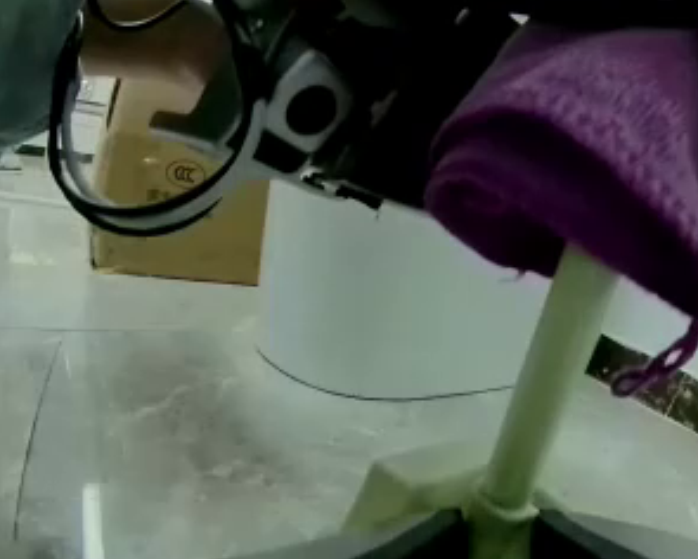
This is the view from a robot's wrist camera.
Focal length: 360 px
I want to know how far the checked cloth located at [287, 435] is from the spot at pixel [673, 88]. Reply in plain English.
There isn't a checked cloth in this view.
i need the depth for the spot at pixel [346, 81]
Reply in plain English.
5.5 inches, roughly.
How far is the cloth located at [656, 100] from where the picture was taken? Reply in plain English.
Roughly 2.1 inches from the viewpoint.
